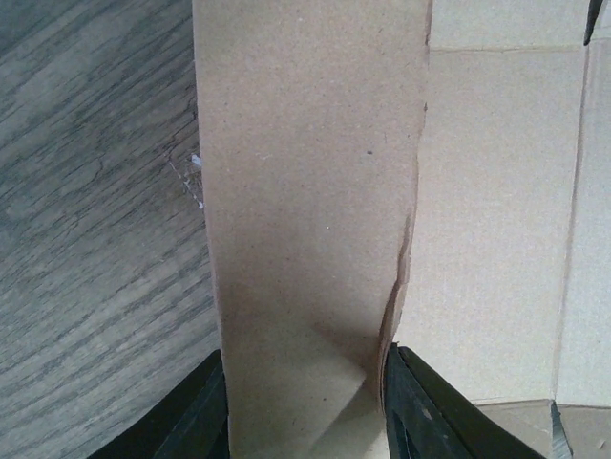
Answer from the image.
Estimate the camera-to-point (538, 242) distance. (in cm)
17.1
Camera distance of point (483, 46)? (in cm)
15.7
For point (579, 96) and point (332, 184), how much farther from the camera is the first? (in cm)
8.3
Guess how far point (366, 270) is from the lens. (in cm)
8.2
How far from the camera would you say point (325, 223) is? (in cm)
7.9
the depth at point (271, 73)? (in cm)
7.1
